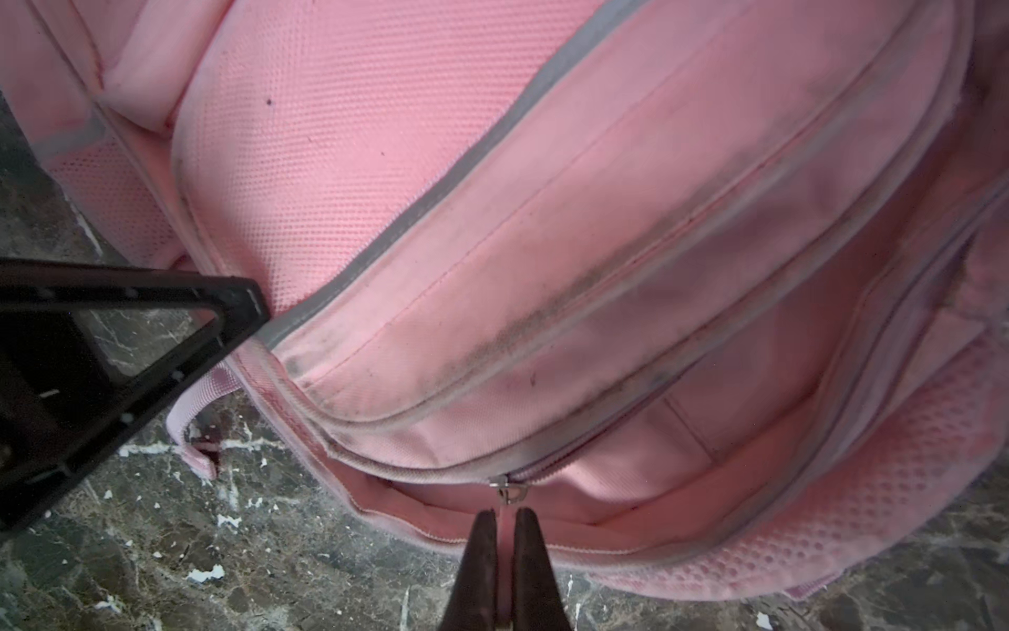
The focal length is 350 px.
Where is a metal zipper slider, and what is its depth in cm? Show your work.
Pixel: (513, 491)
Endpoints: (488, 482), (524, 498)
Apparent span = sqrt((524 - 488)**2 + (498 - 482)**2) = 39 px
Actual span ~ 1.3 cm
Distance = focal length * actual span / apparent span = 350 * 1.3 / 39 = 11.7 cm
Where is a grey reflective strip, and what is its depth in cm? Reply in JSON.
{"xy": [604, 20], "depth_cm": 8.7}
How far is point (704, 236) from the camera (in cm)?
9.0
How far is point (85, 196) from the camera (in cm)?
15.4
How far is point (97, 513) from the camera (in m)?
0.26
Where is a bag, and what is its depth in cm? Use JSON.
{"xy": [621, 242], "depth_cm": 9.4}
